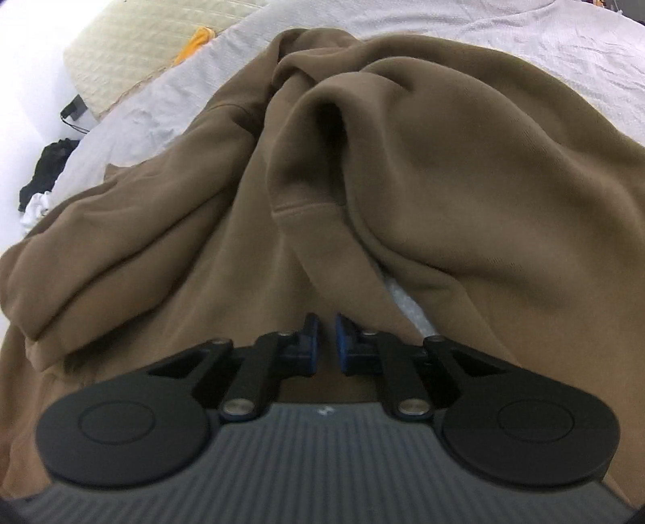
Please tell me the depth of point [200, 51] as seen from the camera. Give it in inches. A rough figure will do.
About 18 in.
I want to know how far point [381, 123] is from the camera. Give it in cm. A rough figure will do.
The depth is 12 cm.
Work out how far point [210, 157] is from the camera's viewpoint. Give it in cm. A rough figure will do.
Point [210, 157] sits about 21 cm away.
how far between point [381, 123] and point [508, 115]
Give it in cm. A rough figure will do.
I get 6 cm.
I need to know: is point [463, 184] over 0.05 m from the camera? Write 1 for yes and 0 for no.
1
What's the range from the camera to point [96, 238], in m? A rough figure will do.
Close to 0.16 m.
